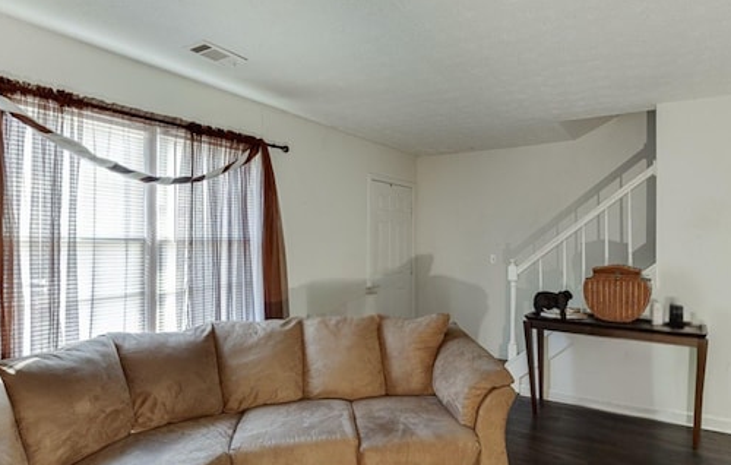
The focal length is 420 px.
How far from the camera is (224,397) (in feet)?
7.76

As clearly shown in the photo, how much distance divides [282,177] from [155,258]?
119 centimetres

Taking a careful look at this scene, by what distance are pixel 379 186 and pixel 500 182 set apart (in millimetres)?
1353

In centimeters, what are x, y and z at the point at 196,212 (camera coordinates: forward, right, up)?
(284, -110, 13)

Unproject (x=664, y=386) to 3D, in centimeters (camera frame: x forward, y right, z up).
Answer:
(305, 226, -116)

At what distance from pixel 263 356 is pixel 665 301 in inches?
113

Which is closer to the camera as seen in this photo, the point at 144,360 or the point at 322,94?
the point at 144,360

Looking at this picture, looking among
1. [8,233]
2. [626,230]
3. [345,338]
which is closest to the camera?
[8,233]

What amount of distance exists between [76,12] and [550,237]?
409 cm

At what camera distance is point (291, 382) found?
2446mm

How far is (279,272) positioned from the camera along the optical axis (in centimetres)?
327

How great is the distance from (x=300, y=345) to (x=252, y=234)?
1.00 meters

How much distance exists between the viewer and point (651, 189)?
11.7ft

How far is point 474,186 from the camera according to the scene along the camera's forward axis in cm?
480

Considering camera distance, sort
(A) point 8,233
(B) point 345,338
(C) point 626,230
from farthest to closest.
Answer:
(C) point 626,230 → (B) point 345,338 → (A) point 8,233

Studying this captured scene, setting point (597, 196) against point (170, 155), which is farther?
point (597, 196)

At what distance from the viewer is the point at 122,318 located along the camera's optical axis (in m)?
2.50

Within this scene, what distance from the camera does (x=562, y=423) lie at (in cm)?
305

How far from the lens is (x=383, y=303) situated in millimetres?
4622

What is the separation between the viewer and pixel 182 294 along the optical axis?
2781mm

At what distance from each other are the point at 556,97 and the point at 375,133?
1731 millimetres

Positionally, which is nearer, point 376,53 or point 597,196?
point 376,53

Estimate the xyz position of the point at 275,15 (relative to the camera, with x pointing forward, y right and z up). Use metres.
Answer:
(1.95, -0.40, 0.98)
